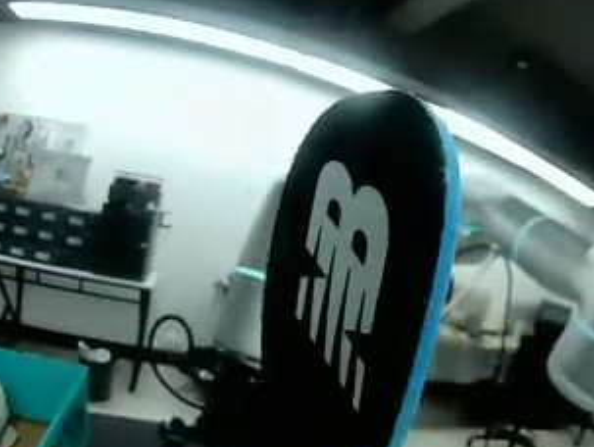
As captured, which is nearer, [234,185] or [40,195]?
[40,195]

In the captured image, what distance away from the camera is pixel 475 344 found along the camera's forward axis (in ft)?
10.37

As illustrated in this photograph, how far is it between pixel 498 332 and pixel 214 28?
369.0 cm

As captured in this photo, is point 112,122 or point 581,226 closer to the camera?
point 112,122

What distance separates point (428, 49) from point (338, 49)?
86.4cm

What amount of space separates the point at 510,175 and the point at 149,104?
3.46 metres

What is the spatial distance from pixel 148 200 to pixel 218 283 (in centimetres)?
86.6

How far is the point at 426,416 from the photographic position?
9.832 feet

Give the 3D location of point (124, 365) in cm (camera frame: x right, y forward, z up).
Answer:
(-137.4, 287.7, -101.5)

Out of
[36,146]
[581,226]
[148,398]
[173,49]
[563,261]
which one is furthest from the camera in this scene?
[581,226]

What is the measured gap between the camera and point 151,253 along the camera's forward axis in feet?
8.99

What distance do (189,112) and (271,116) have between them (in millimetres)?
652

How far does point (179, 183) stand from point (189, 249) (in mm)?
504

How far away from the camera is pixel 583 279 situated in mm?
396

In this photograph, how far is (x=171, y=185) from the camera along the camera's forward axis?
3.04 m

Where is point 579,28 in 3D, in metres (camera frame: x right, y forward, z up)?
(1.944, 2.310, 1.580)

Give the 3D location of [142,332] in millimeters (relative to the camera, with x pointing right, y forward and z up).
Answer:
(-1200, 2920, -764)

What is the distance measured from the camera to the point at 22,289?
2776 mm

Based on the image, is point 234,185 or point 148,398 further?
point 234,185

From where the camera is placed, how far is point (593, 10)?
2053 millimetres

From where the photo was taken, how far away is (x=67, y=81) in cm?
286.0

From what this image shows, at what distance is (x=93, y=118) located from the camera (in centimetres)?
290.6

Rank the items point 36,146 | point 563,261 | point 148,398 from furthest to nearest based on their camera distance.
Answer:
point 36,146
point 148,398
point 563,261
